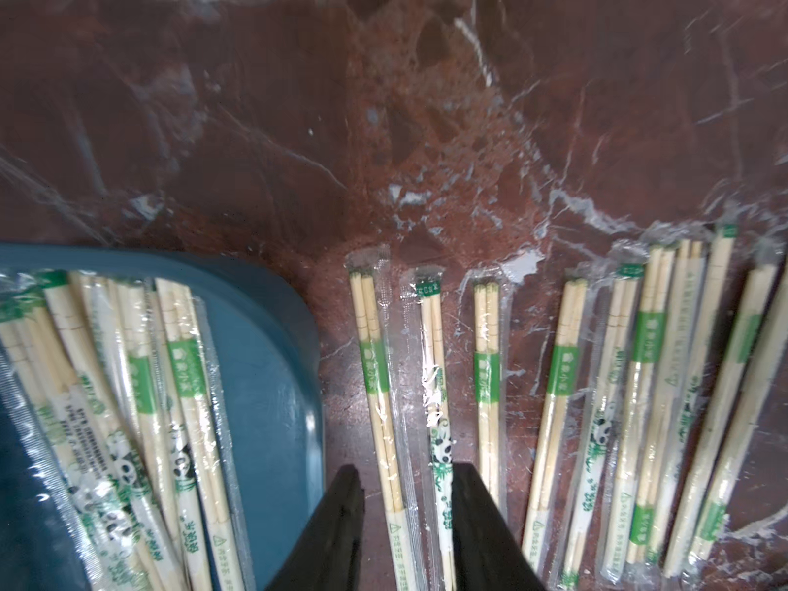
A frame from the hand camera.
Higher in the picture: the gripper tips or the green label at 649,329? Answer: the green label at 649,329
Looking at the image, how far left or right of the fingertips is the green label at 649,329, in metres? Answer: 0.126 right
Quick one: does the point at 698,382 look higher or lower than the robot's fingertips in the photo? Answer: higher
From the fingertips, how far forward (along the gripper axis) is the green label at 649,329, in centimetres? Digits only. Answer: 8.4
